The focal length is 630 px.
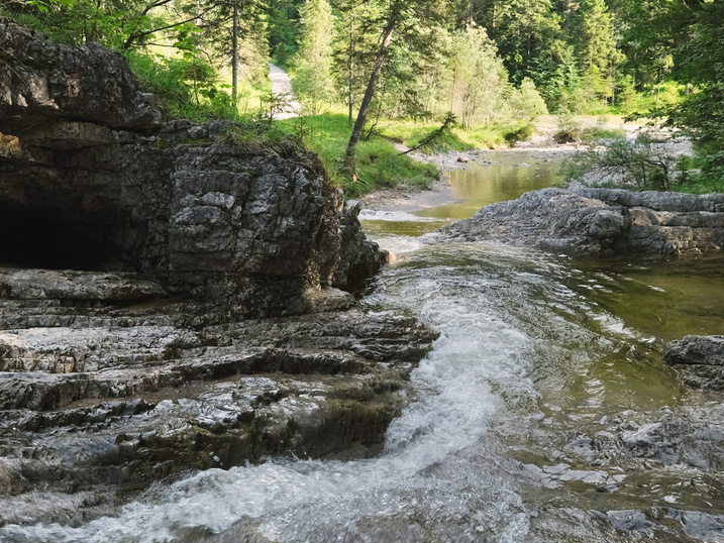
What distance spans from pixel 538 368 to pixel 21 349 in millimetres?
6194

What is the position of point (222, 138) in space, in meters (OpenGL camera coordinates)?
(-1.81, 1.69, -7.68)

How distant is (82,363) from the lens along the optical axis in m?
5.14

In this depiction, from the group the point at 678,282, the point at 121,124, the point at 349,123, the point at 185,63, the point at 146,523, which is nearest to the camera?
the point at 146,523

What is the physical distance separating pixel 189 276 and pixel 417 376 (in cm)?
289

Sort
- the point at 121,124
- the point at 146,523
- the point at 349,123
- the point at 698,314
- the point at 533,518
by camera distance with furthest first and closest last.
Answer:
the point at 349,123
the point at 698,314
the point at 121,124
the point at 533,518
the point at 146,523

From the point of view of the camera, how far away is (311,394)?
5875 millimetres

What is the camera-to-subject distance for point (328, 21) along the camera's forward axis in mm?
52281

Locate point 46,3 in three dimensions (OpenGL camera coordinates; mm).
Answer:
(-4718, 4026, -8451)

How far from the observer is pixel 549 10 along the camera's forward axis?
76134 mm

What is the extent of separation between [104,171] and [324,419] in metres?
4.04

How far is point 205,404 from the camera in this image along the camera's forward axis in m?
5.10

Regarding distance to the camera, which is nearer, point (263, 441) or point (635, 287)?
point (263, 441)

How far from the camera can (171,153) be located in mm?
7401

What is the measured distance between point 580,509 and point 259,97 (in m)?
7.77

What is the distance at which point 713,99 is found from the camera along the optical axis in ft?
51.6

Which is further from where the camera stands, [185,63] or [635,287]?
[635,287]

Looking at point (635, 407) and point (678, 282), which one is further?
point (678, 282)

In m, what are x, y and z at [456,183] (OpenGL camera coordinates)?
(4.59, 4.85, -35.37)

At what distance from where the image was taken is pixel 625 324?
10.8 meters

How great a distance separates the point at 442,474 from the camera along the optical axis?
5600 mm

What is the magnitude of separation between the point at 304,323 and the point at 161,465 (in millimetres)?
3566

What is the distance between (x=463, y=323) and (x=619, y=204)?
37.2 feet
